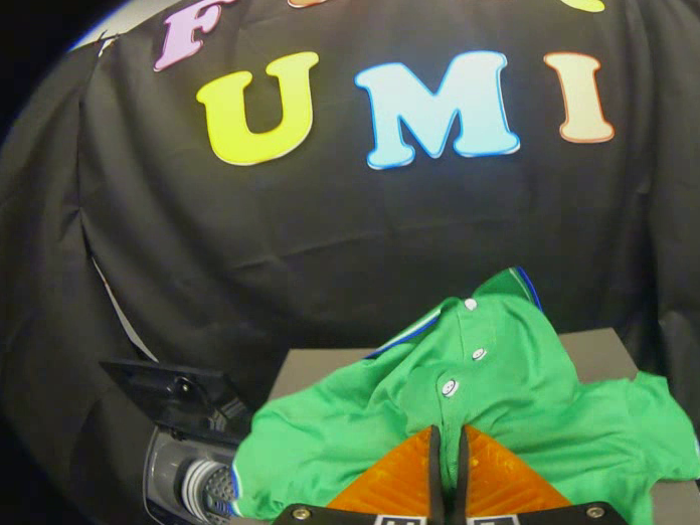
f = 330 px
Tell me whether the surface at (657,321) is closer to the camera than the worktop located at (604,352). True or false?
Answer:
False.
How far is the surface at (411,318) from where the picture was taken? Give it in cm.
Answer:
I'd say 88.7cm.
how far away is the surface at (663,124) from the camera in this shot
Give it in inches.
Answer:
I'd estimate 19.1in.
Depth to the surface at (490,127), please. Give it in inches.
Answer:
It's about 25.7in away.
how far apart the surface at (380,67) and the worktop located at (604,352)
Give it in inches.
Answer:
31.0in or so.
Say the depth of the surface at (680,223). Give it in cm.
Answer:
It's about 50.3cm away.
